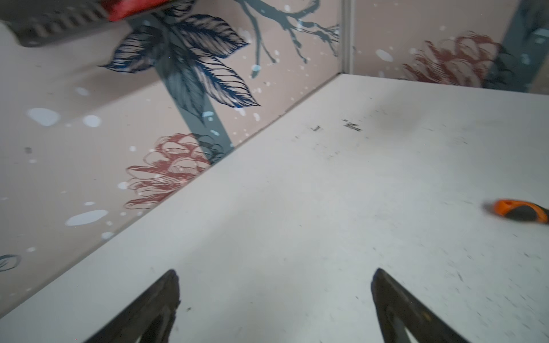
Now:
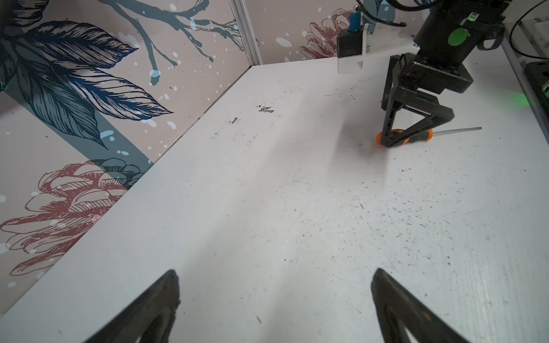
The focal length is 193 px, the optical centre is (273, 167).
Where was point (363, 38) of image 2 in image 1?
moved
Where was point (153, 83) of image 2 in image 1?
[252, 76]
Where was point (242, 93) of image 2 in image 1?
[328, 102]
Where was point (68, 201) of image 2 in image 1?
[169, 163]
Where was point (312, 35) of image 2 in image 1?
[421, 54]
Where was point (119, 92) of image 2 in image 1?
[226, 80]
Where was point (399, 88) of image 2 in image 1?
moved
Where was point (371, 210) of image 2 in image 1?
[473, 287]
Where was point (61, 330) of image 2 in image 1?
[153, 268]
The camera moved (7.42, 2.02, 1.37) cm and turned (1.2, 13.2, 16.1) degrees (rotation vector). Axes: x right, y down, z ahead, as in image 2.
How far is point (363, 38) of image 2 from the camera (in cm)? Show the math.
Same point in image 1: it moved, so can't triangulate
Estimated depth ≈ 23.6 cm
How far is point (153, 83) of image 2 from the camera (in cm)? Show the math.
Same point in image 1: (252, 76)
Lens distortion: small, but non-square pixels can throw off triangulation
Estimated depth ≈ 52.8 cm
